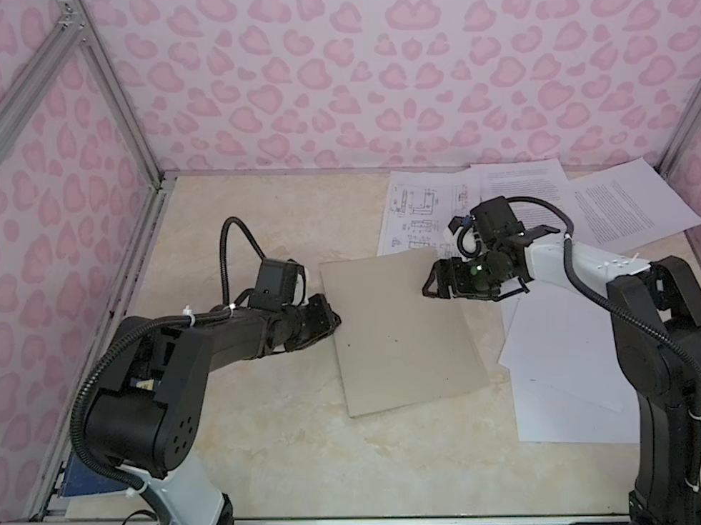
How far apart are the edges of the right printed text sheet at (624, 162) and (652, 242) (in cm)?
21.6
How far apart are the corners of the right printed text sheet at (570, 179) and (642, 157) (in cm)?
19.3
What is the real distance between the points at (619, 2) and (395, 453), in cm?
87.4
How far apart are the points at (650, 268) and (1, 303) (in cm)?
88.9
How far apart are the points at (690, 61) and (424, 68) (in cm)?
52.3
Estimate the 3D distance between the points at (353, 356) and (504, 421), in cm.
27.4
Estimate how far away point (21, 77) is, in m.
0.822
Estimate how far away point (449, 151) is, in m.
1.233
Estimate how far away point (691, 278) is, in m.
0.569
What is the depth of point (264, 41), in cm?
102.5
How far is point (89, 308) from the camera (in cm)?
102.8
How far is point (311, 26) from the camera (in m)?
1.002
